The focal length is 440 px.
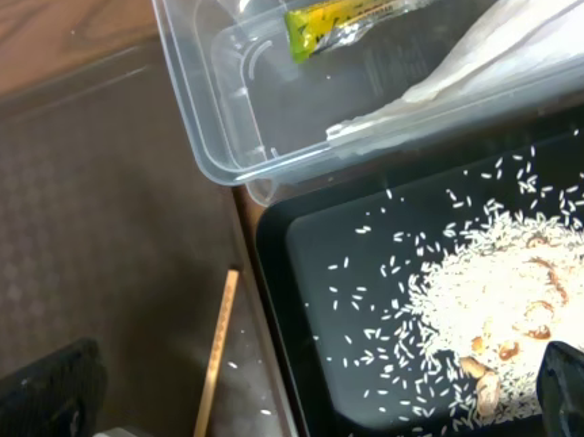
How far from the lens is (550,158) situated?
0.276 metres

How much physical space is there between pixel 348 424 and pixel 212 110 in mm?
223

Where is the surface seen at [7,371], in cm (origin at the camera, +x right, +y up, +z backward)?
(-22.7, -12.2, -36.1)

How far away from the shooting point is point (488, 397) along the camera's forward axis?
27.5 centimetres

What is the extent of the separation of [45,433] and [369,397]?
24.9 cm

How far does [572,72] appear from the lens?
9.29 inches

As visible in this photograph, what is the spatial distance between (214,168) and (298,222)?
4.07 inches

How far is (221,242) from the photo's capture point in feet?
1.068

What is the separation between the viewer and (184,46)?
0.242 metres

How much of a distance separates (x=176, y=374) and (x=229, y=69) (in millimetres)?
228

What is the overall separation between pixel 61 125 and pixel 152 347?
193mm

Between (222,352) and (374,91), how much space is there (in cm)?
21.5

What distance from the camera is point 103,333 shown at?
1.127ft

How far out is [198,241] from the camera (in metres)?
0.330

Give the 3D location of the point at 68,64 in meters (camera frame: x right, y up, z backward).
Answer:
(-0.181, 0.126, -0.366)

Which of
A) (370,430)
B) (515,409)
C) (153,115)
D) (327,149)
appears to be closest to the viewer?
(327,149)

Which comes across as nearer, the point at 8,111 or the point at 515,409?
the point at 515,409

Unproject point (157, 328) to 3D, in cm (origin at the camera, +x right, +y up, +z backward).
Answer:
(-10.0, -8.2, -33.3)

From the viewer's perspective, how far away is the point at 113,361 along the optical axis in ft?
1.116

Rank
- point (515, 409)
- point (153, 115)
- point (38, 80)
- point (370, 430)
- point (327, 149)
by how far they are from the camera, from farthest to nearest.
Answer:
point (38, 80) > point (153, 115) > point (370, 430) > point (515, 409) > point (327, 149)

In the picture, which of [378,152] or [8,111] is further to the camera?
[8,111]

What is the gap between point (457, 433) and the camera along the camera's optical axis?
27.9 cm

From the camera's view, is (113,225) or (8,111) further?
(8,111)
